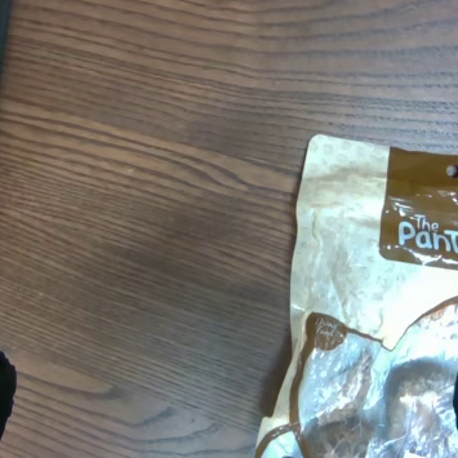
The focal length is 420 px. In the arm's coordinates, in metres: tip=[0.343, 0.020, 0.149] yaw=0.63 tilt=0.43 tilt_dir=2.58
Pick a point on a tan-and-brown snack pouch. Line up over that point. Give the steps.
Tan-and-brown snack pouch: at (450, 240)
Where the gripper would land: (269, 269)
Offset right in the image ≈ 0.092 m
Offset up in the image ≈ 0.022 m
Image right, in the arm's axes = (cos(yaw), sin(yaw)) = (cos(0.63), sin(0.63)) = (0.808, 0.589)
Image up, in the arm's axes = (-sin(yaw), cos(yaw)) = (-0.589, 0.808)
Move = offset right * image right + offset up * image up = 0.092 * (0.808, 0.589) + 0.022 * (-0.589, 0.808) = (0.061, 0.072) m
New position = tip + move = (0.343, 0.020) + (0.061, 0.072) = (0.404, 0.092) m
Length of the move = sqrt(0.061^2 + 0.072^2) = 0.094 m
Lined up before moving (within 0.02 m)? 0.094 >= 0.02, so no
